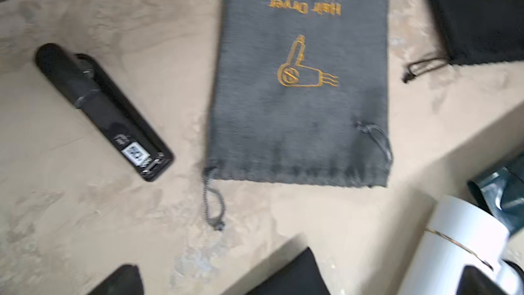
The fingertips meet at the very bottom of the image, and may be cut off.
Would the hand remain short of the grey pouch following a 0.19 meters forward move along its axis? Answer: yes
